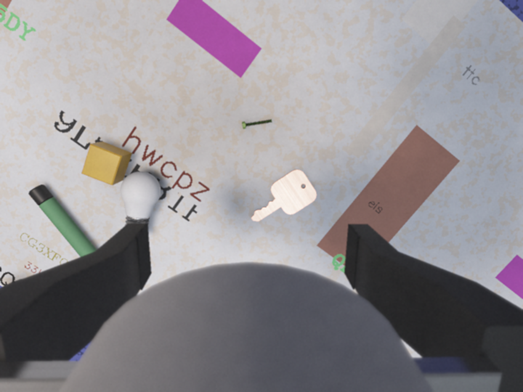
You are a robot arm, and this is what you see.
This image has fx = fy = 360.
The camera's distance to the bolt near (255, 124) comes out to 10.1 in.
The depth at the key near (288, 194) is 10.6 in.
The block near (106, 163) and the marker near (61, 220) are 2.4 in apart.
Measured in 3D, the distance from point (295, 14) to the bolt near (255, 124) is 3.1 in.
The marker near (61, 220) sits 10.3 in from the camera.
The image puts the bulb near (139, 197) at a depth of 9.6 in.
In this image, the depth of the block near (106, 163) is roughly 9.5 in.
